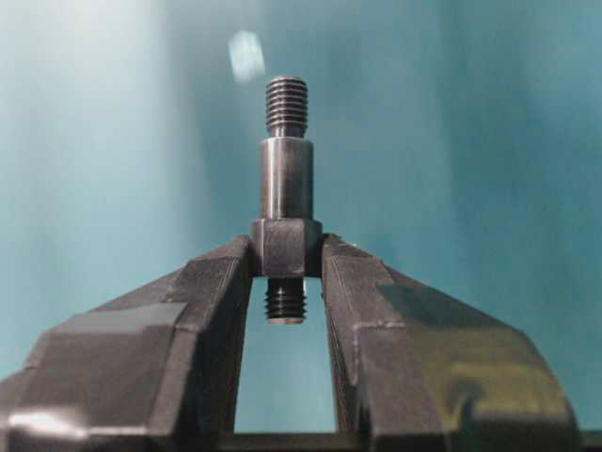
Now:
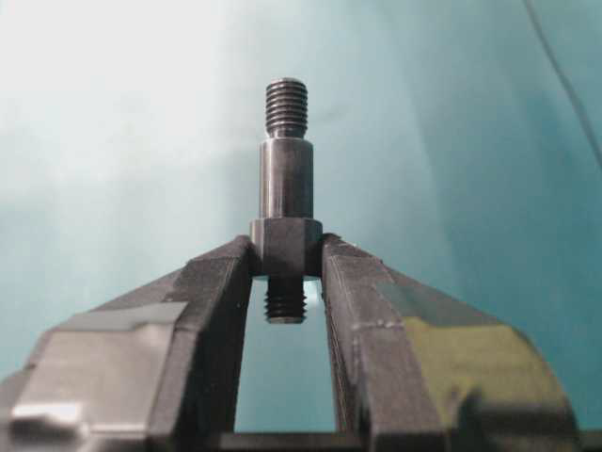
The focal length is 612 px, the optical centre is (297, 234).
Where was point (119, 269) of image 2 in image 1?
[34, 51]
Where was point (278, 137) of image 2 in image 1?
moved
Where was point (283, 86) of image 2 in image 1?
moved
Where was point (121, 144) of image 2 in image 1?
out of view
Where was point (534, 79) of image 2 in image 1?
out of view
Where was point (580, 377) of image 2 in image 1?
[566, 160]
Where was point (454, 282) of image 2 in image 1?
[434, 54]
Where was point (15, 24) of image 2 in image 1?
out of view
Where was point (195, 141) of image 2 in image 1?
out of view
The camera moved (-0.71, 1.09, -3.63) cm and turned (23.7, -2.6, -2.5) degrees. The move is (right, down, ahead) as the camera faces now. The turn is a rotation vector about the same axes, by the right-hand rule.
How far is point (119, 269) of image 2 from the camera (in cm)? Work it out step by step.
Match in image 1: (34, 51)
Lens distortion: small
Corrected for the turn = (34, 51) rotated by (-23.7, 2.6, 2.5) degrees = (78, 301)
Shift in x = 78 - 119 = -41 px
Pixels from centre = 78 - 297 = -219 px
Depth = (focal length * move right - pixels from centre * move ahead) / shift = (612 * (-0.71) - (-219) * (-3.63)) / (-41) = (-434.52 - 794.97) / (-41) = -1229.49 / (-41) = 30.0 cm
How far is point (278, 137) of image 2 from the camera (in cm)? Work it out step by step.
Match in image 1: it moved, so can't triangulate
Estimated depth ≈ 16.3 cm
